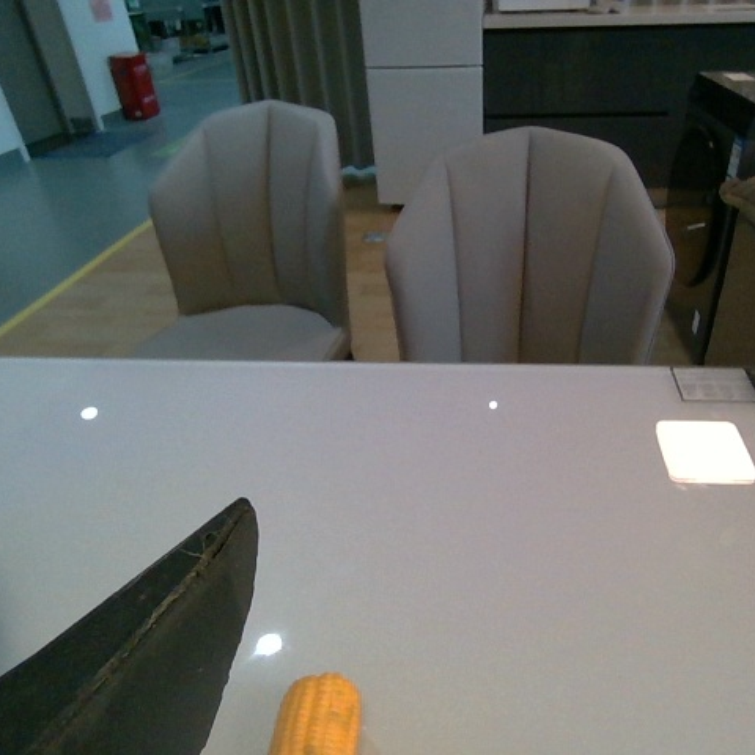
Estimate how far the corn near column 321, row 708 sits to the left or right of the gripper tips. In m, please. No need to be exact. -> 0.09 m left
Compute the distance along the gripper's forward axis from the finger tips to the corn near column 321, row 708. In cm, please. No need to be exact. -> 14 cm
